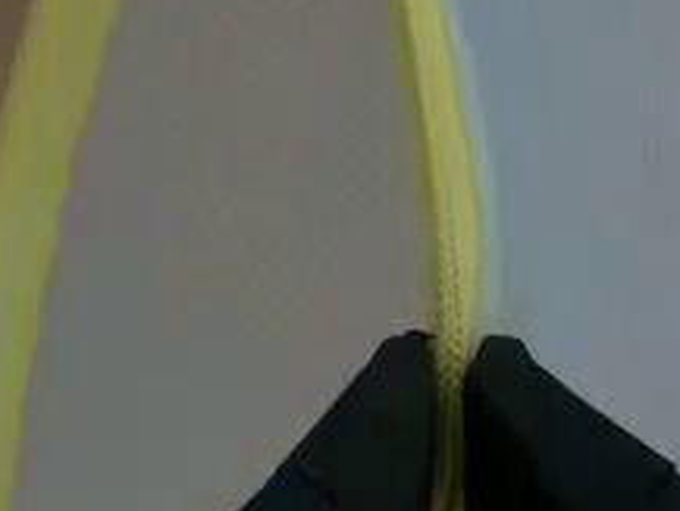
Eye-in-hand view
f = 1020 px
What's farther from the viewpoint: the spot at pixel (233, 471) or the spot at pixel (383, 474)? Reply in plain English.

I think the spot at pixel (233, 471).

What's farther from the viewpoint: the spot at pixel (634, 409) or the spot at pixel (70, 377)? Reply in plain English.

I think the spot at pixel (634, 409).

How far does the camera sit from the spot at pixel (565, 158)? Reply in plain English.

27 cm.

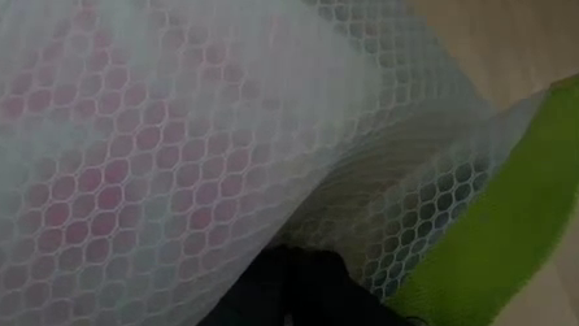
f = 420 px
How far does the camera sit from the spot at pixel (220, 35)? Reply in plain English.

11 cm.

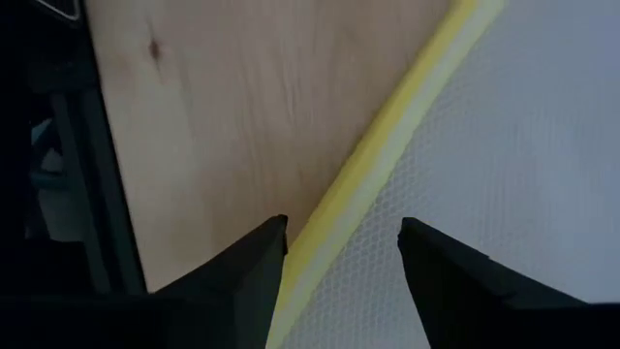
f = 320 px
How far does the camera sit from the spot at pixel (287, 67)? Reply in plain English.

14 cm.

